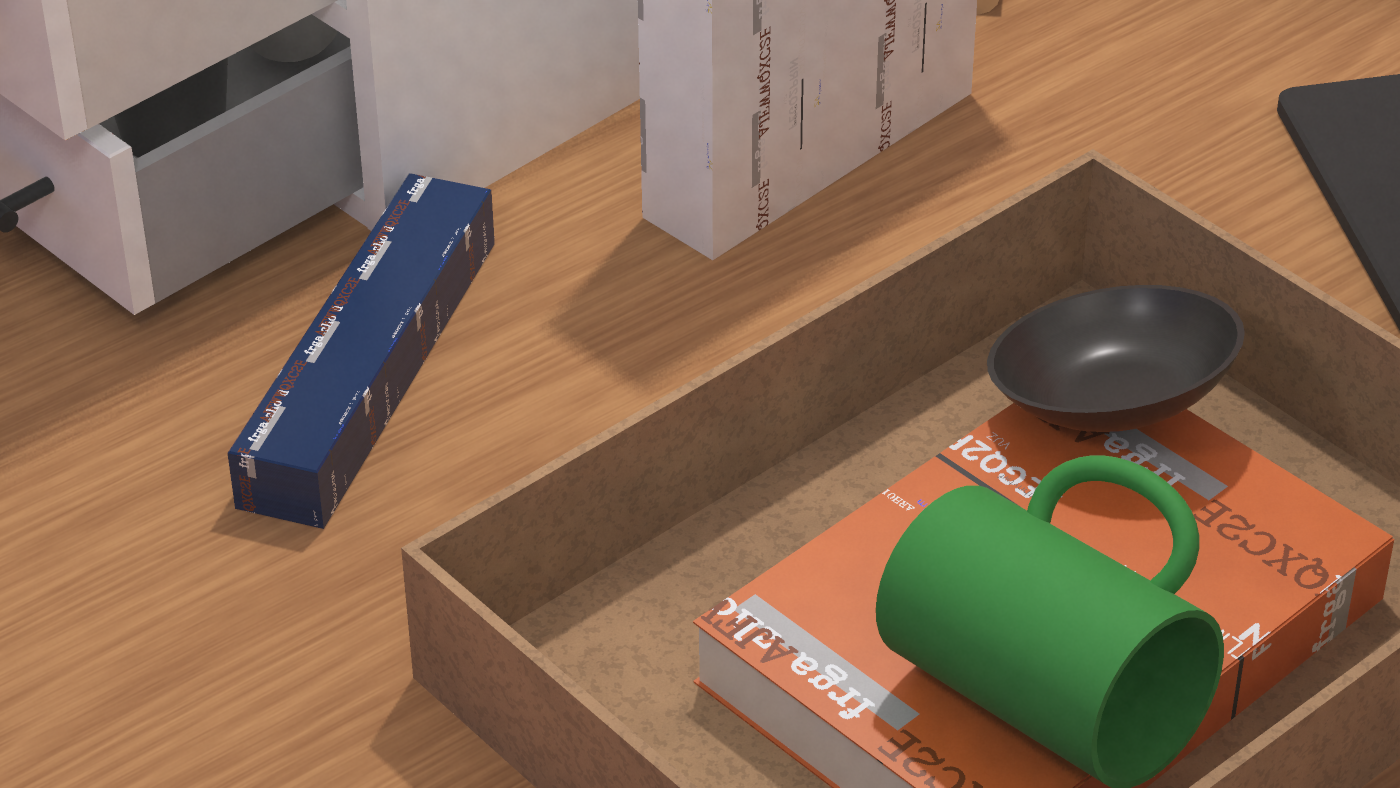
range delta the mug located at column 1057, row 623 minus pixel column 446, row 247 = -30 cm
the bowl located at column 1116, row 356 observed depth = 141 cm
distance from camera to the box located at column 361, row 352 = 143 cm
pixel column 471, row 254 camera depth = 152 cm
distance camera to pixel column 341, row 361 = 143 cm
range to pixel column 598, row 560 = 137 cm
